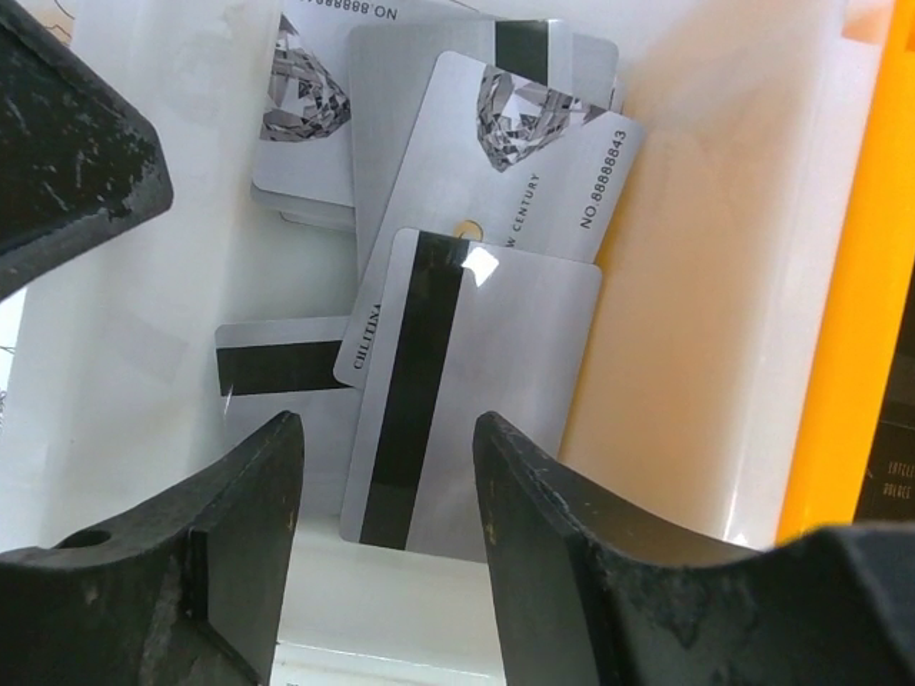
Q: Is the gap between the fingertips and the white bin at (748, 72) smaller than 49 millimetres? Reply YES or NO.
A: NO.
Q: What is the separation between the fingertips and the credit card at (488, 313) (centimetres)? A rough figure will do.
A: 4
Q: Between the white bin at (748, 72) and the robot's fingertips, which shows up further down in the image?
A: The robot's fingertips.
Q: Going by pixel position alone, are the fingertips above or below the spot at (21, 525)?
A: Above.
